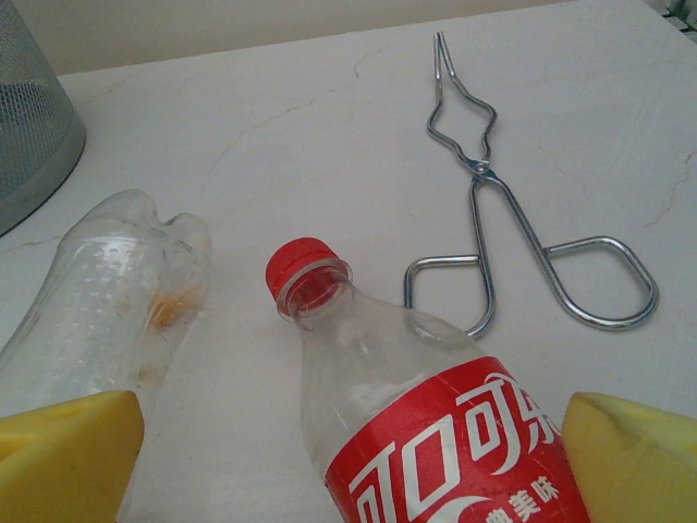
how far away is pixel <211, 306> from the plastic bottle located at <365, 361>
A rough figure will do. The Euclidean distance from the plastic bottle located at <365, 361> to pixel <211, 306> measures 11 centimeters.
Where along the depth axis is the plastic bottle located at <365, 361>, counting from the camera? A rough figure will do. The plastic bottle located at <365, 361> sits 12 centimeters from the camera.
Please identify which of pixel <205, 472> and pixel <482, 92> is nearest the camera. Of pixel <205, 472> and pixel <482, 92>, the lower depth value goes to pixel <205, 472>.
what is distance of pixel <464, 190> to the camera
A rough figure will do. The camera is separated from pixel <464, 190> by 24 centimeters.
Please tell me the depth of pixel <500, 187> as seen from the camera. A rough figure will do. The scene depth at pixel <500, 187> is 23 centimeters.
